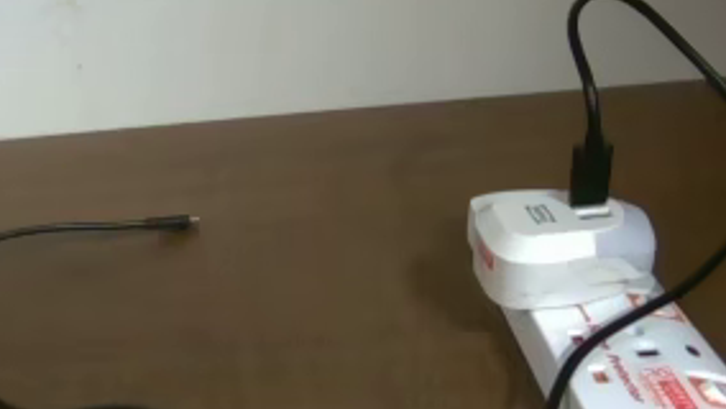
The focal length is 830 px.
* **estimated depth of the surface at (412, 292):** 42.6 cm
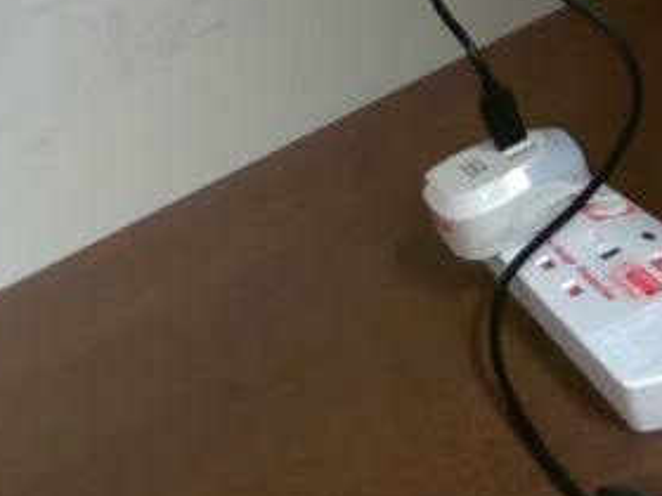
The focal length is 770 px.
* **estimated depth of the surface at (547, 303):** 32.8 cm
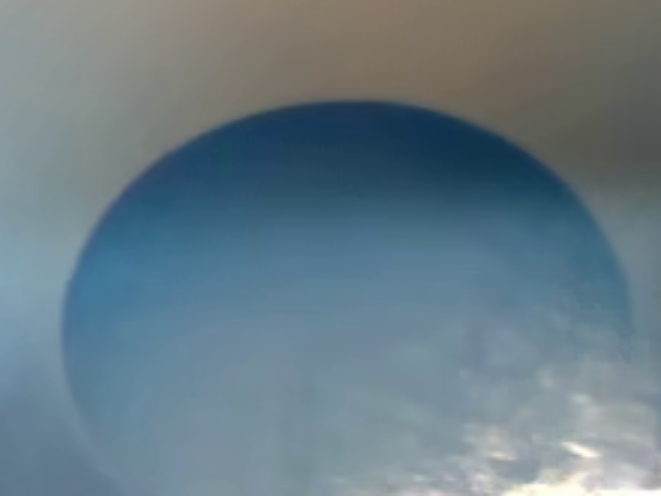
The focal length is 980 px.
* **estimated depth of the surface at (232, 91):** 7.2 cm
